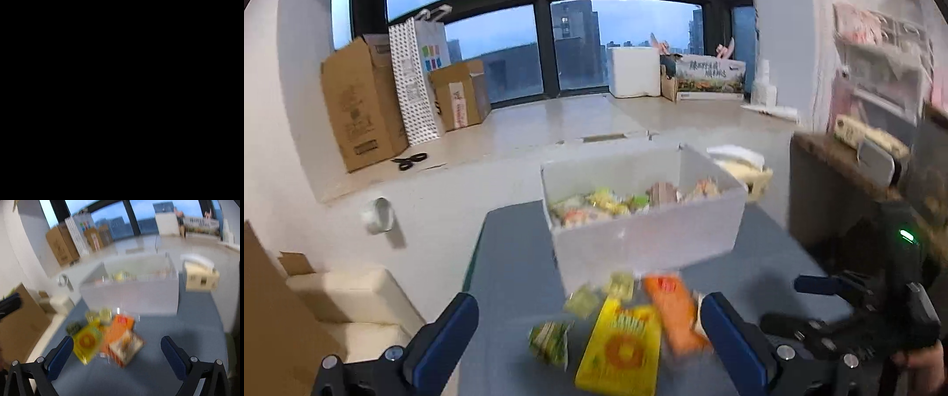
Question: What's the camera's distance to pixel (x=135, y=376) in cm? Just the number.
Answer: 16.9

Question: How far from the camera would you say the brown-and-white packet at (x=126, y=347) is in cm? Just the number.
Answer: 20.5

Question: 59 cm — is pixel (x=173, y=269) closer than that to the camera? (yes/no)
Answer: yes

